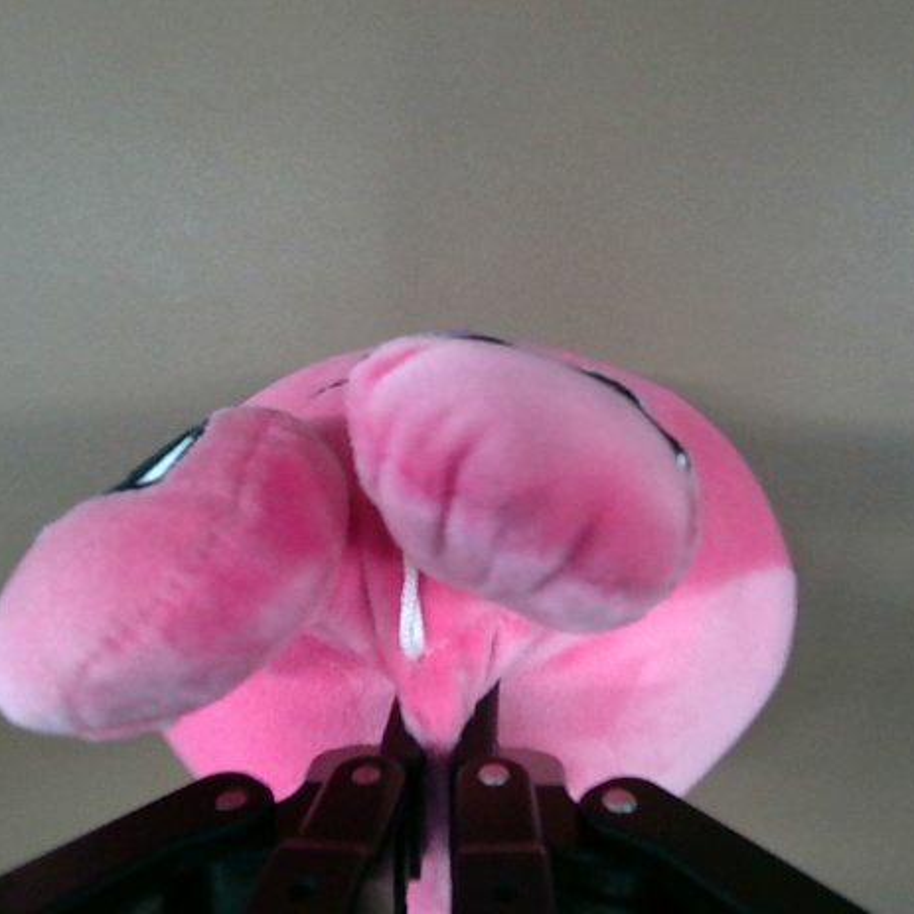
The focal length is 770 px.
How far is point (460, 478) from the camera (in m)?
0.128
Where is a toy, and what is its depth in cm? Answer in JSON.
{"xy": [435, 518], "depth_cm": 12.8}
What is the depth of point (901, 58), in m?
0.266
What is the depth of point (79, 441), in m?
0.300
